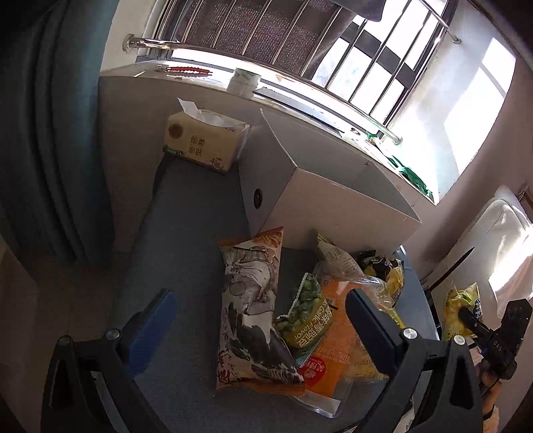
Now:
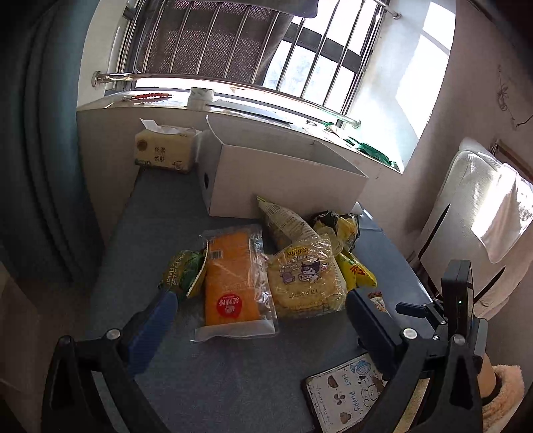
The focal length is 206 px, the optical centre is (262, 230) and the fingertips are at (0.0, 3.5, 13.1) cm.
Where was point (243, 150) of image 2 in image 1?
[316, 178]
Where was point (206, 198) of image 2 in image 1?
[253, 216]
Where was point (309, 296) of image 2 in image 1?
[365, 365]
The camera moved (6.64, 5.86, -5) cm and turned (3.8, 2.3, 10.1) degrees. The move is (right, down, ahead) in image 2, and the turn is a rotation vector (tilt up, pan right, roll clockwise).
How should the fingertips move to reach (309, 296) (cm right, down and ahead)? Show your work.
Match in image 1: (365, 365)
Lens distortion: too large to triangulate
Depth ≈ 19.3 cm
Right of the camera ≈ 4.7 cm
Down from the camera ≈ 6.5 cm
From the fingertips = (right, down, depth) - fingertips = (4.7, 6.5, 19.3) - (0.0, 3.5, 13.1) = (4.7, 3.0, 6.2) cm
Between the fingers? no
